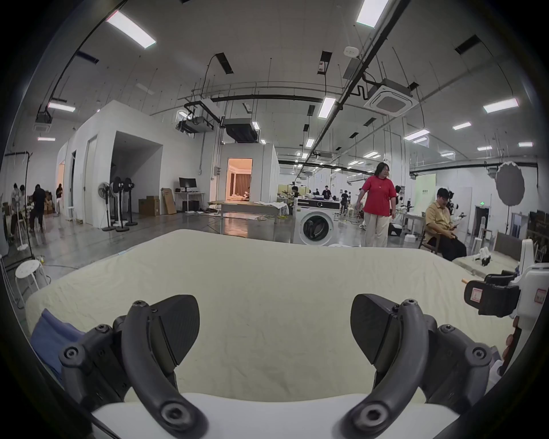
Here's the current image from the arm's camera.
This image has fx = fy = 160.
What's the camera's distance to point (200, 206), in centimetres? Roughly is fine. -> Roughly 625 centimetres from the viewpoint.
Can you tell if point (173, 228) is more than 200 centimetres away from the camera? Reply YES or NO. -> YES
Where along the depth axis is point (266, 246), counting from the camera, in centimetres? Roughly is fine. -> 92 centimetres from the camera.
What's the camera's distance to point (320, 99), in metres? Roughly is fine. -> I'd say 3.69 metres.
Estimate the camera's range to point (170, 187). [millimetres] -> That's 4885 millimetres.
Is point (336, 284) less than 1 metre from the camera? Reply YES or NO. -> YES
